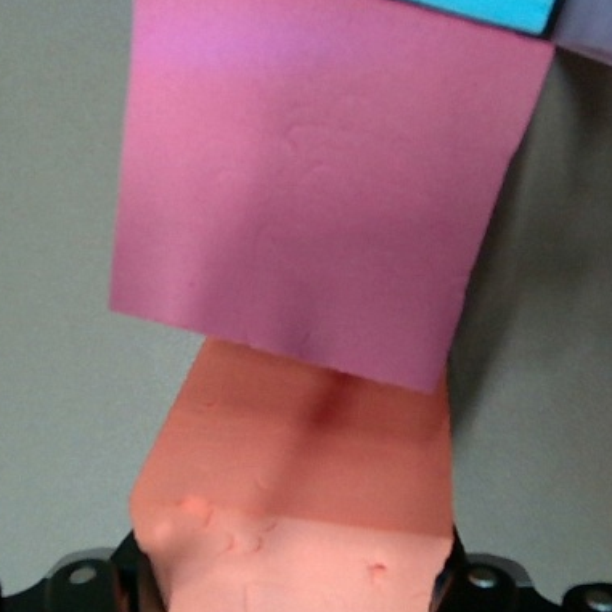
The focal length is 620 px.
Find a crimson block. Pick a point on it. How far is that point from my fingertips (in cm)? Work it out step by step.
Where the fingertips would meet: at (301, 537), depth ≈ 16.4 cm
Crimson block: at (312, 182), depth ≈ 9.6 cm
Ahead = object depth - fingertip depth = 9.6 - 16.4 = -6.8 cm
Right of the fingertips ≈ 0.6 cm
Down from the fingertips ≈ -8.1 cm
Distance = sqrt(ahead^2 + right^2 + down^2) = sqrt((-6.8)^2 + 0.6^2 + (-8.1)^2) = 10.6 cm
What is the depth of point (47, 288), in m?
0.175
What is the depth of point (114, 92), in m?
0.150
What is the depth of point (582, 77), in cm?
13.8
